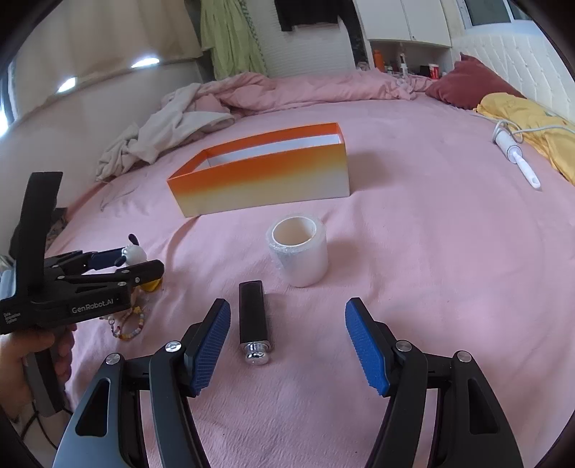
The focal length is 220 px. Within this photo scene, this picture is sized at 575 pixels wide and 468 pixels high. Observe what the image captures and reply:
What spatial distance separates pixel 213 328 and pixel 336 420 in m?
0.082

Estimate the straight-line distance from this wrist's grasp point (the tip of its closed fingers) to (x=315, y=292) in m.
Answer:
0.037

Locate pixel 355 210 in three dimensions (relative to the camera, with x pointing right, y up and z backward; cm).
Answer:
(7.1, 3.5, -21.9)

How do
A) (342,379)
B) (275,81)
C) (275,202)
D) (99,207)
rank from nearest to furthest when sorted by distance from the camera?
1. (342,379)
2. (275,202)
3. (99,207)
4. (275,81)

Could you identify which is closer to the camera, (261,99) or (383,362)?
(383,362)

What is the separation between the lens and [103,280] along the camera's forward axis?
0.121 m

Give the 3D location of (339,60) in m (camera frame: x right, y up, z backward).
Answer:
(0.359, 1.249, -1.086)

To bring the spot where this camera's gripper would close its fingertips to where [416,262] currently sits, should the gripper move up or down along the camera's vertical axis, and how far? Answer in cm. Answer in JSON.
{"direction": "up", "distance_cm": 2.2}

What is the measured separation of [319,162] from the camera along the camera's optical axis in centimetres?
22.4

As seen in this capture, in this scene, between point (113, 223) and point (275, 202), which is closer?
point (275, 202)

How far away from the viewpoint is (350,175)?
0.904ft

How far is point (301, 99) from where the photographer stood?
86.0 centimetres

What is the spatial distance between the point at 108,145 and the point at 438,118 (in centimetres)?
133.7

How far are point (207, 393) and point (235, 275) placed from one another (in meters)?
0.104

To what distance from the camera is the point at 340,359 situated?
117 millimetres

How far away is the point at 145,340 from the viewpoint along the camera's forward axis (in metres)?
0.154

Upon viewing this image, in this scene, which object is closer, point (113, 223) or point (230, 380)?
point (230, 380)

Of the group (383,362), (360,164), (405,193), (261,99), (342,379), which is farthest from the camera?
(261,99)

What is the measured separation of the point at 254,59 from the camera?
1.097 m

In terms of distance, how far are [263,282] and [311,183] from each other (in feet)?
0.413

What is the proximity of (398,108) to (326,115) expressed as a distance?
0.251 m

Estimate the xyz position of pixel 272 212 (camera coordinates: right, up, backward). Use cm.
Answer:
(-1.6, 3.6, -25.2)

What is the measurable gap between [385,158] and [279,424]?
345 millimetres

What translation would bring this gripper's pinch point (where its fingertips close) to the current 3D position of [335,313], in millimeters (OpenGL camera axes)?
(32, -10, -13)

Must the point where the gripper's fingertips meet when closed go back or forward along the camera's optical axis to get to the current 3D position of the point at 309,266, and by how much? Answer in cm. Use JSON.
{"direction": "forward", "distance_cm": 2.5}

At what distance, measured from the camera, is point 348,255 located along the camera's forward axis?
17.8cm

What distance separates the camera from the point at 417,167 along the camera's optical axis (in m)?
0.258
